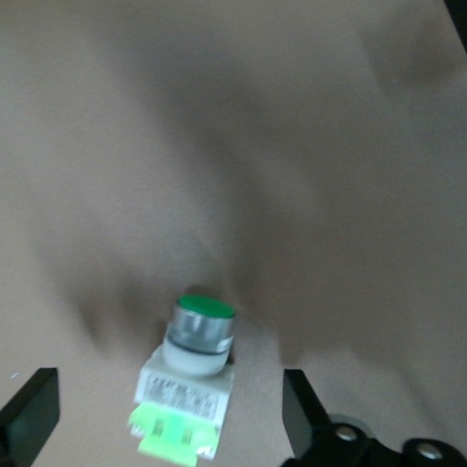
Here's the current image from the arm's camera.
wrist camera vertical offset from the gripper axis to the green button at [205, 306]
That's 1.3 in up, gripper frame.
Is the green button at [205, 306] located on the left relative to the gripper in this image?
no
